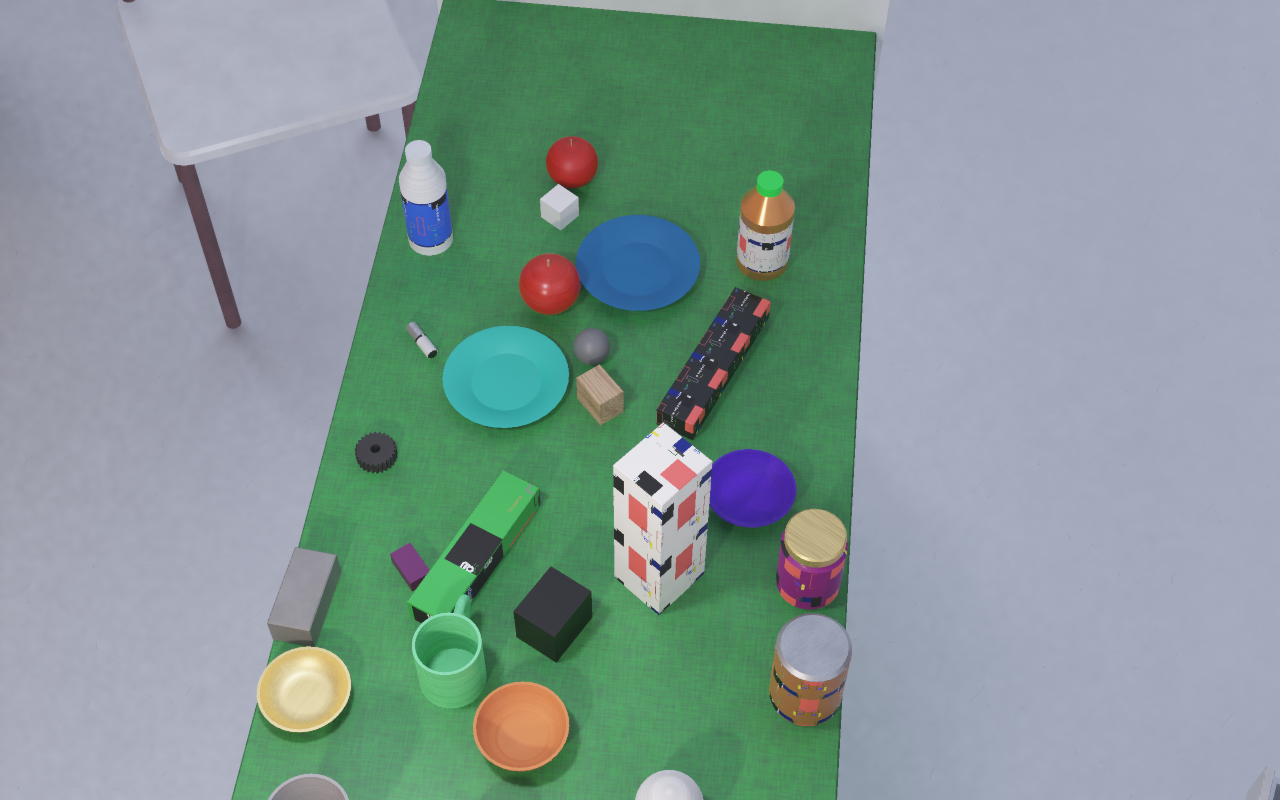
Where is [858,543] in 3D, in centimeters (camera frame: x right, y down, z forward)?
(36.6, 24.0, 287.7)

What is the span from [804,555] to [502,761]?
364mm

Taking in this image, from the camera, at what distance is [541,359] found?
1.990m

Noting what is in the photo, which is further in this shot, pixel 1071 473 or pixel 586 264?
pixel 1071 473

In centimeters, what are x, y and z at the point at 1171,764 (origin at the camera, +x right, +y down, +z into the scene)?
(82.1, 56.3, 265.4)

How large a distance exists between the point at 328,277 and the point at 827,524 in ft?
5.501

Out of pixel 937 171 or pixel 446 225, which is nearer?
pixel 446 225

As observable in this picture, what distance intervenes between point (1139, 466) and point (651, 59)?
122.7 cm

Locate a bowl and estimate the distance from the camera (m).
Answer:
[521, 726], 1.731 m

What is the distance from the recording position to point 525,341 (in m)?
2.001

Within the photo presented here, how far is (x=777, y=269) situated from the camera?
206.0cm

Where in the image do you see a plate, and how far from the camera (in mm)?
(505,376), 1981 mm

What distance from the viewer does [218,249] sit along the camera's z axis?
296.4 centimetres

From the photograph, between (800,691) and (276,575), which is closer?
(800,691)

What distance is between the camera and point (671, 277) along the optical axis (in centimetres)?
206.7

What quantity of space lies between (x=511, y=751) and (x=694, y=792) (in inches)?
7.80

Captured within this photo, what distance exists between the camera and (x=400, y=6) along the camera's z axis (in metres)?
3.623

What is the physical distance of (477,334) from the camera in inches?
78.79

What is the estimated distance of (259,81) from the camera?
2.848 metres
